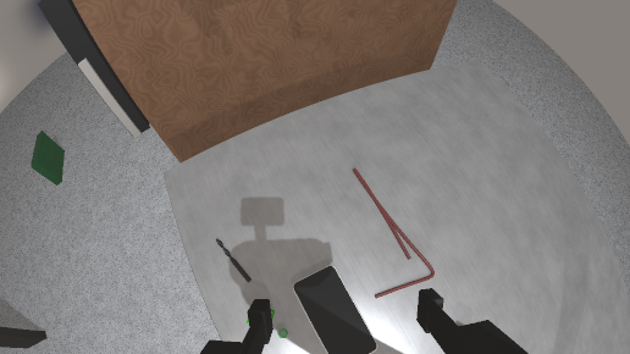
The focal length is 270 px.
The axial distance from the jaws to the drill bit is 0.242 m.
In the pointing direction, the distance still to close between the jaws and the phone is 0.211 m.
The up/down move of the end effector in its own frame that lines it up with the phone is 0.114 m down.
Moving straight along its axis, the tool tip reaches the level of the surface at (342, 245) after 0.265 m.
The lateral shift required before the jaws line up with the drill bit is 0.138 m left.
The camera depth at the surface at (173, 194) is 0.415 m.
The lateral shift required before the jaws line up with the surface at (289, 302) is 0.056 m left.
